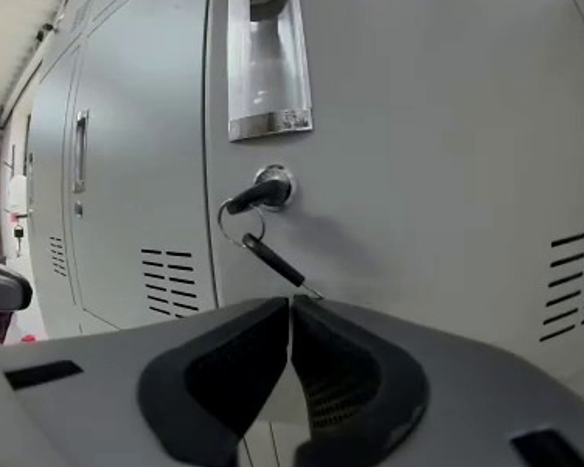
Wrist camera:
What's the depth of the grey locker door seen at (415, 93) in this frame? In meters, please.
0.103 meters
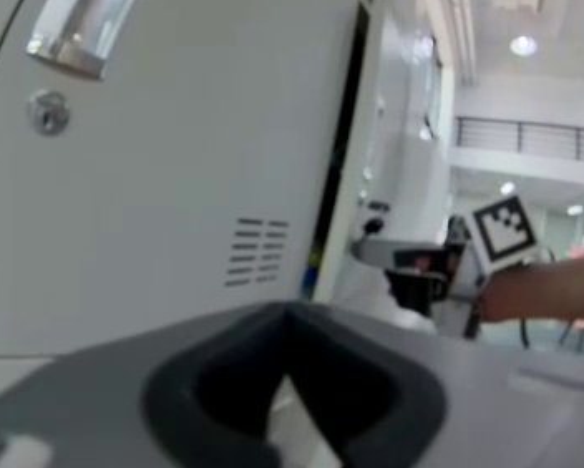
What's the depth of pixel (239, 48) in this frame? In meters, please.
0.157 meters
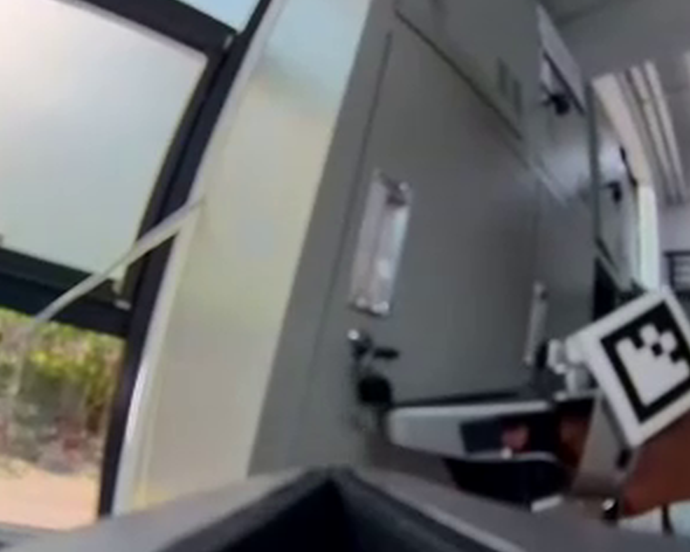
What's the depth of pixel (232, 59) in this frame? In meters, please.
0.904 meters
